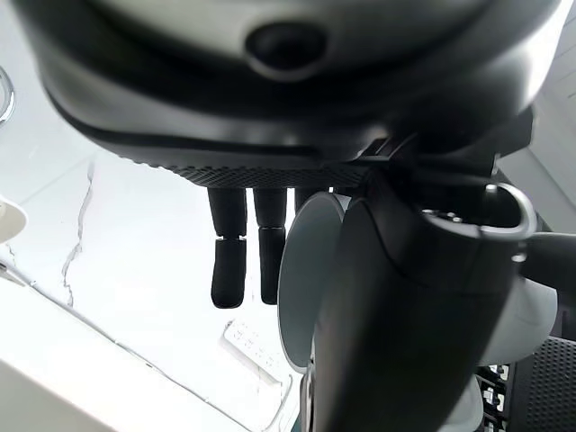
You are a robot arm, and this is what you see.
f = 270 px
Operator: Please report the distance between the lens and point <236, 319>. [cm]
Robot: It's roughly 74.3 cm from the lens.
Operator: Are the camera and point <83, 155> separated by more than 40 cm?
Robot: yes
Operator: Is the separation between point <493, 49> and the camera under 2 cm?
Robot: no
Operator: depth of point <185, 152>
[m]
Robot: 0.064 m, roughly.
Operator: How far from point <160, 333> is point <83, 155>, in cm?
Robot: roughly 49.7 cm
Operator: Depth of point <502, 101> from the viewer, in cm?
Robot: Approximately 5.3 cm.
